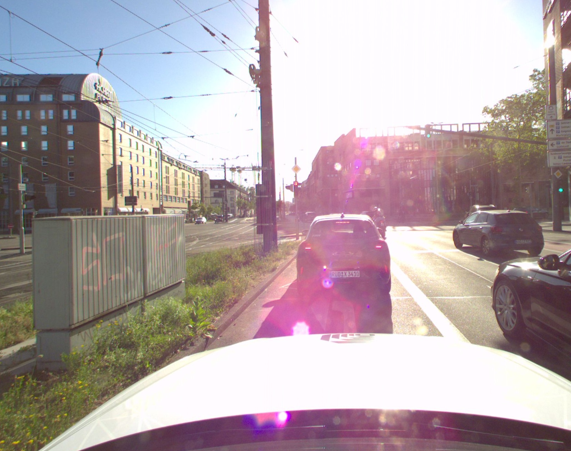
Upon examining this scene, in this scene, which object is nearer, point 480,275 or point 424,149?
point 480,275

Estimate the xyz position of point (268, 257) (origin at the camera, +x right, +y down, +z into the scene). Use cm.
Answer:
(-37, 85, 927)

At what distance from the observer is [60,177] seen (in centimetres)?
6729

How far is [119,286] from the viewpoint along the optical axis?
437cm

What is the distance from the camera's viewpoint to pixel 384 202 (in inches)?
2824

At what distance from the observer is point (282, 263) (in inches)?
362

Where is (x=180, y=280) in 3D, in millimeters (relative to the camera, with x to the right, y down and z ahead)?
(-1615, 859, 5807)

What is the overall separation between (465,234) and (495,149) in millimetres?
36167

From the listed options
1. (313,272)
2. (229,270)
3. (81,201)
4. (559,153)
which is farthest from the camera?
(81,201)

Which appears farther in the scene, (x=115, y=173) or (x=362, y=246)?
(x=115, y=173)

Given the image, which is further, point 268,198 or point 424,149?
point 424,149

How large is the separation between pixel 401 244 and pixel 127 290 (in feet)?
37.9

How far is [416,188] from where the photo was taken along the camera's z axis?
6811 cm

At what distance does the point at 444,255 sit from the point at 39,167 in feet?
248

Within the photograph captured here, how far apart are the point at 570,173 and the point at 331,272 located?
29974 mm

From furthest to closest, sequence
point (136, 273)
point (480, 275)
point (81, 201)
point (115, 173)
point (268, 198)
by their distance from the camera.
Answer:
1. point (115, 173)
2. point (81, 201)
3. point (268, 198)
4. point (480, 275)
5. point (136, 273)

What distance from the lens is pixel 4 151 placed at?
225 feet

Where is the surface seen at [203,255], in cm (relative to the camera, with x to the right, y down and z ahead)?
(-280, 104, 1275)

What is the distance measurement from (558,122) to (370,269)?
67.3ft

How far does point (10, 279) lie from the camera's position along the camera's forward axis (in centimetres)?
1141

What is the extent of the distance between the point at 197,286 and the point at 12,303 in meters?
4.29

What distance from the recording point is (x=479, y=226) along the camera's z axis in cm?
1002

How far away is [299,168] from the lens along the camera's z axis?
735 inches
